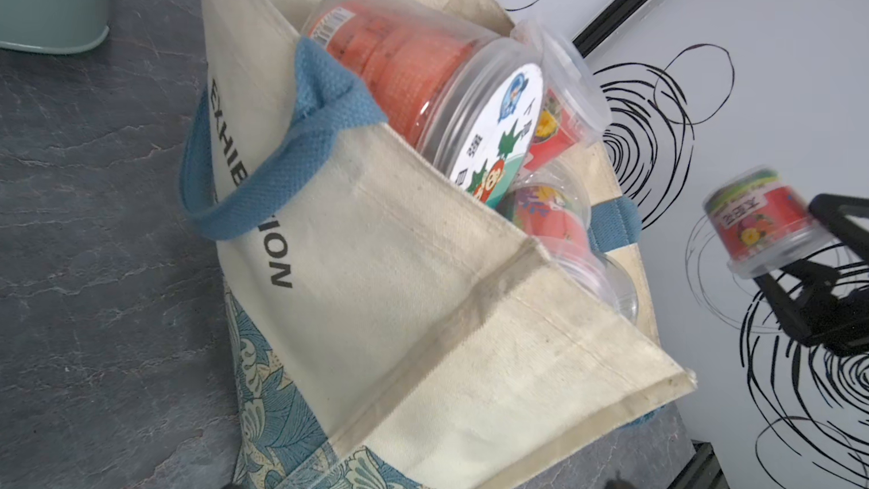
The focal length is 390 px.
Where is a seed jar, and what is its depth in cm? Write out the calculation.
Position in the image: (757, 222)
Edges: (744, 174), (786, 264)
Apparent span = √((786 − 744)² + (264 − 174)²) = 99 px
Physical span ≈ 7.6 cm
Depth = focal length × physical span ÷ apparent span = 390 × 7.6 ÷ 99 = 29.9 cm
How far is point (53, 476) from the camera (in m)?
0.201
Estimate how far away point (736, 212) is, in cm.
31.9
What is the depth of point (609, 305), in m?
0.156
